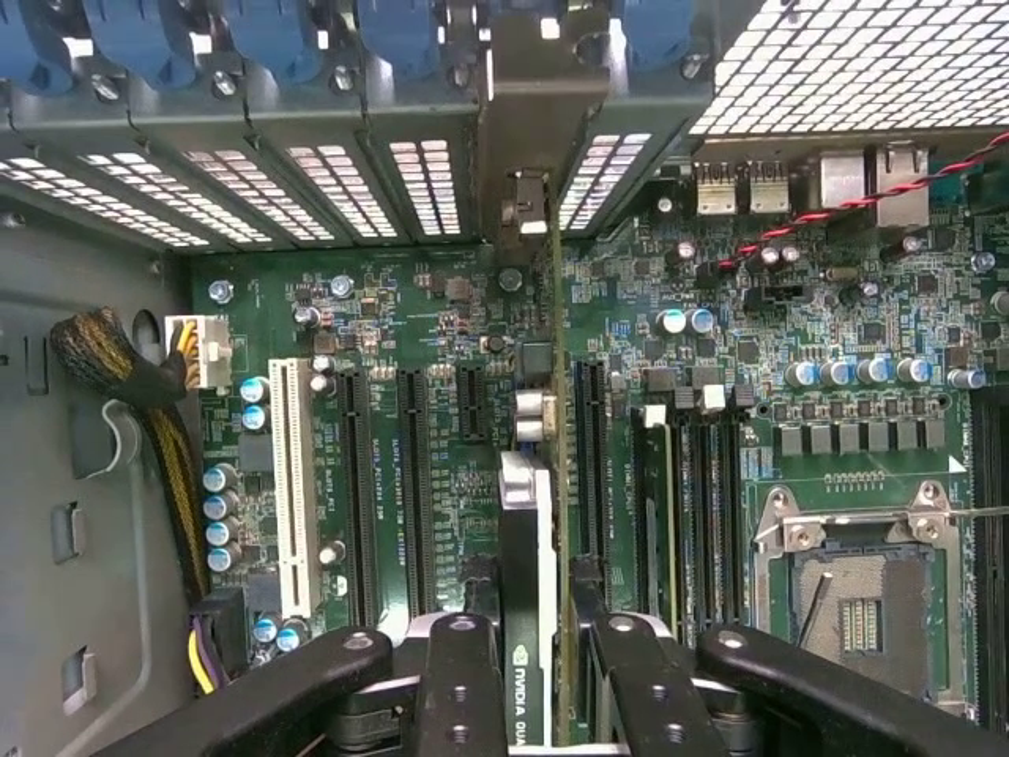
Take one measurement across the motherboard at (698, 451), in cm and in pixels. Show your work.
Actual size ~ 27.9 cm
Edges: (204, 451), (982, 451)
Size in pixels = 982 - 204 = 778 px
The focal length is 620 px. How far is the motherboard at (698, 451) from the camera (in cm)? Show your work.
Distance = focal length * actual size / size in pixels = 620 * 27.9 / 778 = 22.2 cm
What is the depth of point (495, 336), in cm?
21.7
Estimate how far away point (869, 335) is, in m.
0.222
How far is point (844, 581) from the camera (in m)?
0.221
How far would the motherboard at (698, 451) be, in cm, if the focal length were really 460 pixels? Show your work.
Distance = focal length * actual size / size in pixels = 460 * 27.9 / 778 = 16.5 cm
